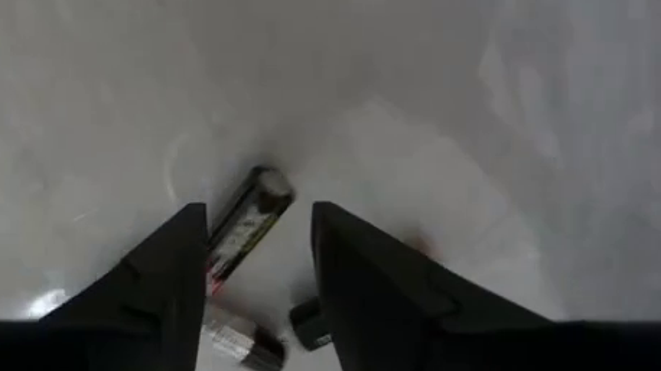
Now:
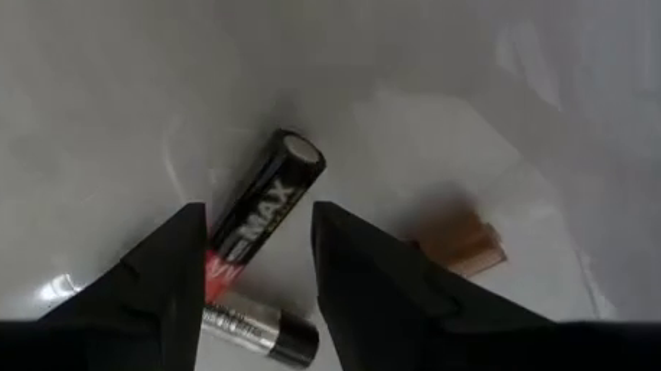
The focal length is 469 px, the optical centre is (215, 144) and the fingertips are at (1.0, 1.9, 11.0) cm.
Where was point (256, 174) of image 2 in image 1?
[234, 204]
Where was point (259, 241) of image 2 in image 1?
[236, 259]
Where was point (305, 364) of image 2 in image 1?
out of view
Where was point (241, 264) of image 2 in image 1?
[221, 279]
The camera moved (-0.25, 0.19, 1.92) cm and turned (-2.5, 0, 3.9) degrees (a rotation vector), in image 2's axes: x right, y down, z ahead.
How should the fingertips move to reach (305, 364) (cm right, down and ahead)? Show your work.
Same point in image 1: out of view, so can't triangulate
Depth by eye ≈ 14.7 cm
Right of the camera = (x − centre x) × depth / focal length = (305 − 215) × 14.7 / 469 = 2.8 cm
Down from the camera = (y − centre y) × depth / focal length = (364 − 144) × 14.7 / 469 = 6.9 cm
From the fingertips = (right, down, depth) − fingertips = (2.8, 6.9, 14.7) − (1.0, 1.9, 11.0) = (1.8, 5.0, 3.7) cm
Between the fingers? no
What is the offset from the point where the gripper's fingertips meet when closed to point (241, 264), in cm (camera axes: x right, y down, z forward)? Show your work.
Same point in image 1: (221, 279)
Lens distortion: small
With the camera's turn undone = (221, 279) rotated by (2.5, 0, -3.9) degrees = (229, 256)
Shift in x = 229 − 241 = -12 px
Pixels from centre = 229 − 215 = 14 px
Depth = (focal length × move right − pixels from centre × move ahead) / shift = (469 × (-0.25) − 14 × 1.92) / (-12) = (-117.25 − 26.88) / (-12) = -144.13 / (-12) = 12.0 cm
Right of the camera = (x − centre x) × depth / focal length = (241 − 215) × 12.0 / 469 = 0.7 cm
Down from the camera = (y − centre y) × depth / focal length = (264 − 144) × 12.0 / 469 = 3.1 cm
From the fingertips = (right, down, depth) − fingertips = (0.7, 3.1, 12.0) − (1.0, 1.9, 11.0) = (-0.3, 1.2, 1.0) cm
Between the fingers? maybe
